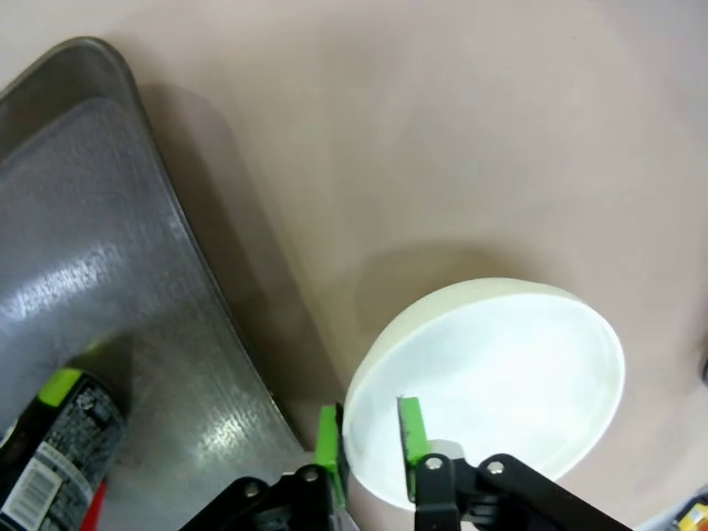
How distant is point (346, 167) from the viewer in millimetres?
145

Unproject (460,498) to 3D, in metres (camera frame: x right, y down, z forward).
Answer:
(0.029, 0.057, 0.088)

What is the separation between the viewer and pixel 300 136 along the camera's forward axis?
13.8 centimetres

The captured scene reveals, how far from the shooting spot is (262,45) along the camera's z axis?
122mm

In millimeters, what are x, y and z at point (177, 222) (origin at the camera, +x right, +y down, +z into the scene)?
(-63, -19, 142)

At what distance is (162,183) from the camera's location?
13.6cm

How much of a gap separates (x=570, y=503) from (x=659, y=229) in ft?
0.58

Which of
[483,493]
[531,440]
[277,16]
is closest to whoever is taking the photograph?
[483,493]

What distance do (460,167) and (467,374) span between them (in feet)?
0.28

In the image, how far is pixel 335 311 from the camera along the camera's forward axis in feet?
0.55

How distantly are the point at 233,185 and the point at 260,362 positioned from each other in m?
0.08

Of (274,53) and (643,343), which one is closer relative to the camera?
(274,53)

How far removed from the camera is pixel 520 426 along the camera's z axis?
16.4cm

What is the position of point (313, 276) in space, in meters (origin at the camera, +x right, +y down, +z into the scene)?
(-0.013, 0.001, 0.161)

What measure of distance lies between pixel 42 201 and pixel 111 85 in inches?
2.23

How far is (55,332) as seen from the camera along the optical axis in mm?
154

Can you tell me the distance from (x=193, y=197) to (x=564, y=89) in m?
0.16

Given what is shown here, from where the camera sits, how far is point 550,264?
0.567 ft

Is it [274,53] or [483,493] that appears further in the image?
[274,53]

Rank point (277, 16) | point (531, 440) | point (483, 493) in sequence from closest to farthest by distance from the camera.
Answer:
1. point (483, 493)
2. point (277, 16)
3. point (531, 440)

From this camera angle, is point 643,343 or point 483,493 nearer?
point 483,493

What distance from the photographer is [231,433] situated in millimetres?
189
